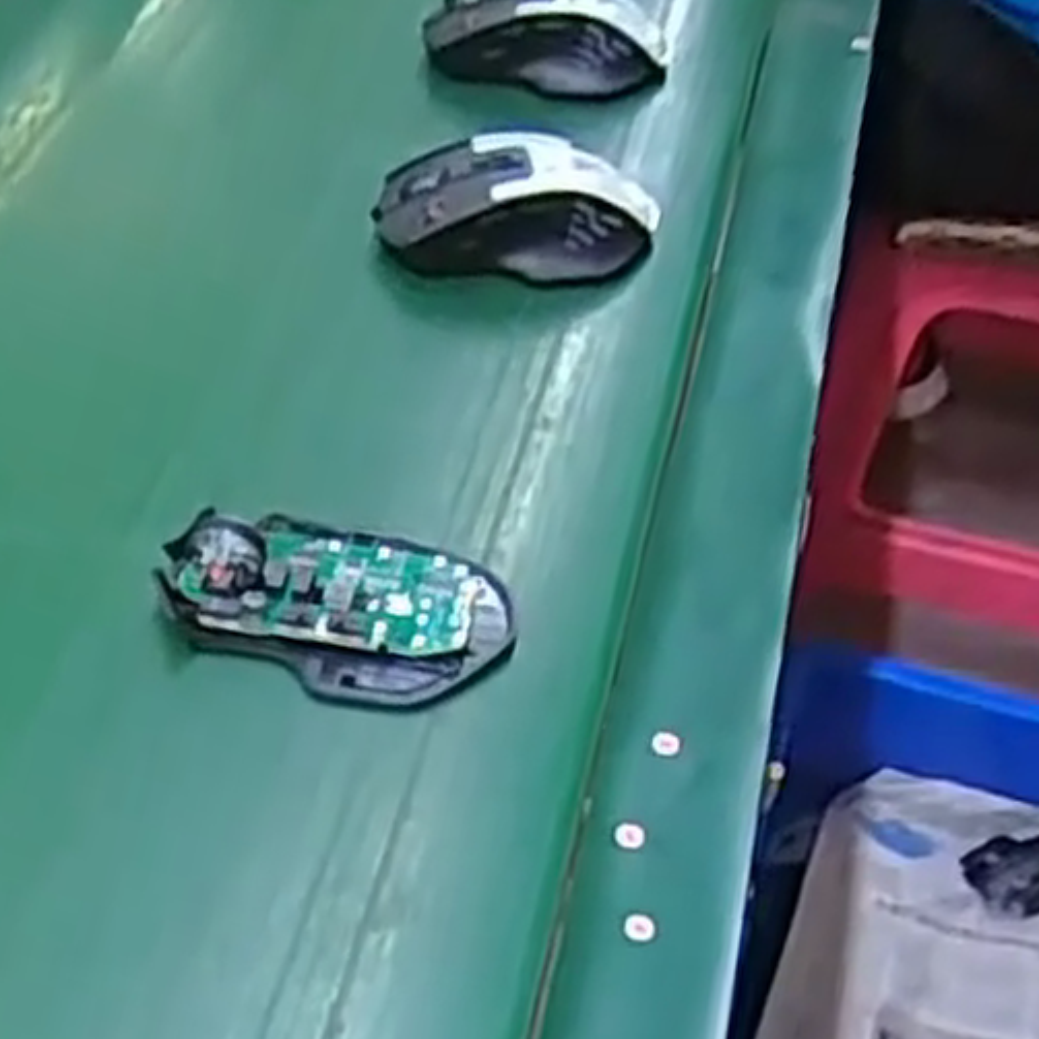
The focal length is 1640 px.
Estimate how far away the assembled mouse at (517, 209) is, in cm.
68.0
